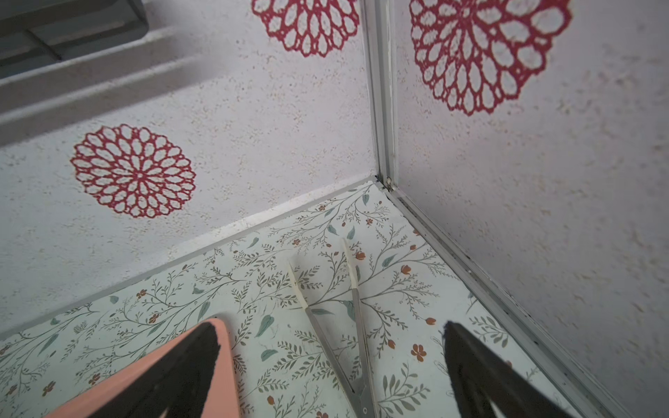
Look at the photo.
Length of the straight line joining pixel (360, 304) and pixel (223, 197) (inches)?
Just about 13.3 inches.

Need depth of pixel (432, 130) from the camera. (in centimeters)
Depth: 37.9 centimeters.

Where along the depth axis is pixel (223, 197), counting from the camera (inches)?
19.0 inches from the camera.

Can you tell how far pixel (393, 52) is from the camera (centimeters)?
Approximately 39.2 centimeters.

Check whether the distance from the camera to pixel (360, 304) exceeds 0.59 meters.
no

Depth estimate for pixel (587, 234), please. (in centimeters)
That's 22.3 centimeters.

